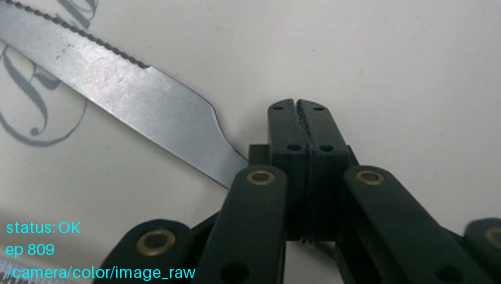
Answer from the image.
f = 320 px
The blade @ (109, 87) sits 11 cm from the camera.
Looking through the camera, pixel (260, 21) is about 12 cm away.
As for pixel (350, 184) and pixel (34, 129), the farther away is pixel (34, 129).
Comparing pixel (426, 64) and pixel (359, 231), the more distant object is pixel (426, 64).
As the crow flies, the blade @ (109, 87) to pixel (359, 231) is 9 cm.
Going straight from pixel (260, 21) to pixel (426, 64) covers 6 cm.
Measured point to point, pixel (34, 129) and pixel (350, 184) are 10 cm apart.
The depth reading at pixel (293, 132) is 9 cm.
